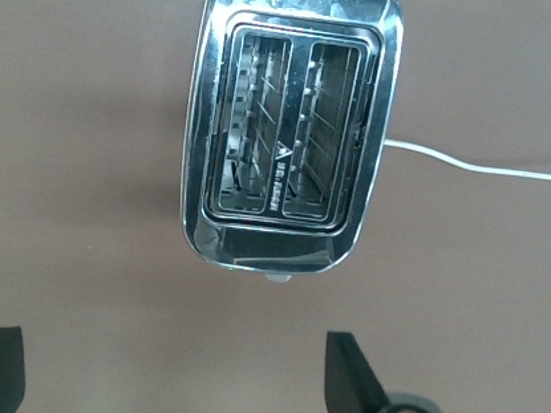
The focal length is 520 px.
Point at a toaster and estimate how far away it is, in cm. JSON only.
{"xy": [292, 148], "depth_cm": 40.4}
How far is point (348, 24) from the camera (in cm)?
37.8
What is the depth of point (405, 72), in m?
0.57
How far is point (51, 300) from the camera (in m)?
0.63
